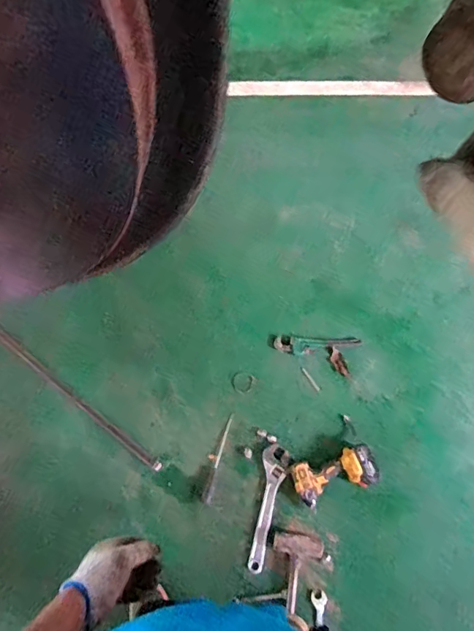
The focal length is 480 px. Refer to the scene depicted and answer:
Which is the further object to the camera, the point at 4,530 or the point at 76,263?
the point at 76,263

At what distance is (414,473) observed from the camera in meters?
1.450

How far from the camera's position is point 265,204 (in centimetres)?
195.0

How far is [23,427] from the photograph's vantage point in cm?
156.0

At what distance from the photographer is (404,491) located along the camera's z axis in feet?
4.716

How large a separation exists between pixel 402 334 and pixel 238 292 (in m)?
0.610

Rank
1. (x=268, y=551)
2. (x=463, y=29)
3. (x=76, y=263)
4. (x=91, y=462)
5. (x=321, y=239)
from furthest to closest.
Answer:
1. (x=321, y=239)
2. (x=76, y=263)
3. (x=91, y=462)
4. (x=268, y=551)
5. (x=463, y=29)

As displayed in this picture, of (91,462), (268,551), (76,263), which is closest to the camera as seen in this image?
(268,551)

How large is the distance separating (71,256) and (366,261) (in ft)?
3.494

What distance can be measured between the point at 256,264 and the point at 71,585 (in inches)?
58.41

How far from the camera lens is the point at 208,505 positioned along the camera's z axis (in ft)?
4.746

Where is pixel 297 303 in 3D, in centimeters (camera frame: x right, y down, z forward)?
(22.5, -4.5, 180.1)

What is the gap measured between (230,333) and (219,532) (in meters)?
0.660

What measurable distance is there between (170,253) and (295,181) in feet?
1.895

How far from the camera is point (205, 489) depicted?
1476 millimetres

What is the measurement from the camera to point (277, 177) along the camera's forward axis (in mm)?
1923

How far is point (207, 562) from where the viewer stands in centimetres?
135.8

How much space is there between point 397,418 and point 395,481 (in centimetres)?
19.9

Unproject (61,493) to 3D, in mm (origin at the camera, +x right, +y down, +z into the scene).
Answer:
(-541, 547, 1484)

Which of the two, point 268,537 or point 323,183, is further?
point 323,183

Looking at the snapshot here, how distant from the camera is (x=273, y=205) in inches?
76.56

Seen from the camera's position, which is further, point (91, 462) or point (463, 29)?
point (91, 462)

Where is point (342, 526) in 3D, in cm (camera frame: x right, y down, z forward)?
(32.4, 64.9, 148.0)
